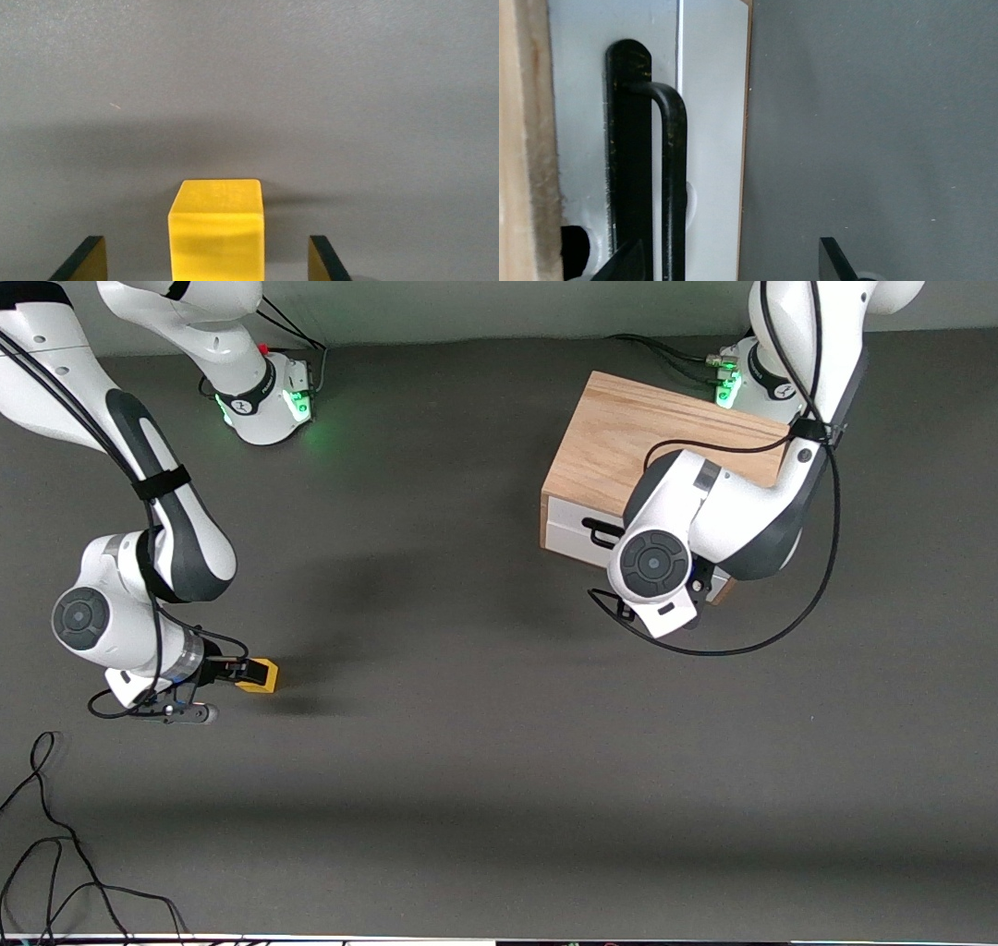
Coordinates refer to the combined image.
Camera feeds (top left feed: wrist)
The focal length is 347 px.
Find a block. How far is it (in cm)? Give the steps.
Pixel: (215, 235)
Edges: (169, 238), (264, 238)
Size in the image = 264 - 169 = 95 px
Real size ≈ 4.6 cm
Depth = focal length * real size / size in the image = 347 * 4.6 / 95 = 16.8 cm
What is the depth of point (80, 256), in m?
0.130
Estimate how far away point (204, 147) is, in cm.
21.5
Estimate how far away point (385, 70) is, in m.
0.204
